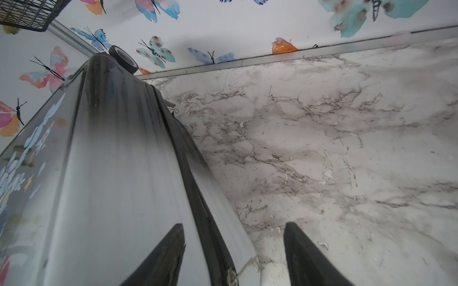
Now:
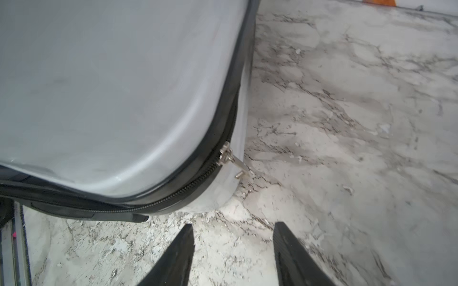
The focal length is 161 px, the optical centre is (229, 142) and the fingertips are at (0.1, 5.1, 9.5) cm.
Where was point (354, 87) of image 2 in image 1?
[294, 144]
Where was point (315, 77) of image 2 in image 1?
[262, 144]
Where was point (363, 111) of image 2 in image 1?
[308, 164]
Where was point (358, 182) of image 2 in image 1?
[328, 235]
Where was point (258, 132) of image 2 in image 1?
[239, 215]
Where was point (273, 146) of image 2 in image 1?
[255, 225]
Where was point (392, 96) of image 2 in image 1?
[323, 142]
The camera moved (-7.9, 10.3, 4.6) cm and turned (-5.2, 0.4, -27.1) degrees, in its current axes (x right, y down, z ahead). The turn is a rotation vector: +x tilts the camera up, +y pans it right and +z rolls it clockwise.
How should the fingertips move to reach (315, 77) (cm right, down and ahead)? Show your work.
Same point in image 1: (262, 144)
Lens distortion: small
Corrected for the turn = (262, 144) rotated by (5.2, -0.4, 27.1) degrees = (260, 144)
Parallax in y = 144 − 77 = 67 px
Pixels from centre = 144 − 142 = 2 px
Depth = (focal length × move down − pixels from centre × move ahead) ÷ parallax = (161 × 10.3 − 2 × 4.6) ÷ 67 = (1658.3 − 9.2) ÷ 67 = 1649.1 ÷ 67 = 24.6 cm
Right of the camera ≈ 13.2 cm
Down from the camera ≈ -9.3 cm
From the fingertips = (right, down, depth) − fingertips = (13.2, -9.3, 24.6) − (0.1, 5.1, 9.5) = (13.1, -14.4, 15.1) cm
If I closed now, would that point be between the fingertips? no
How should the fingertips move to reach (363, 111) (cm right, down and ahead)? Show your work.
Same point in image 1: (308, 164)
Lens distortion: small
Corrected for the turn = (308, 164) rotated by (5.2, -0.4, 27.1) degrees = (290, 182)
Parallax in x = 290 − 363 = -73 px
Pixels from centre = 290 − 229 = 61 px
Depth = (focal length × move right − pixels from centre × move ahead) ÷ parallax = (161 × (-7.9) − 61 × 4.6) ÷ (-73) = (-1271.9 − 280.6) ÷ (-73) = -1552.5 ÷ (-73) = 21.3 cm
Right of the camera ≈ 17.8 cm
Down from the camera ≈ -3.8 cm
From the fingertips = (right, down, depth) − fingertips = (17.8, -3.8, 21.3) − (0.1, 5.1, 9.5) = (17.7, -8.9, 11.8) cm
If I closed now, would that point be between the fingertips? no
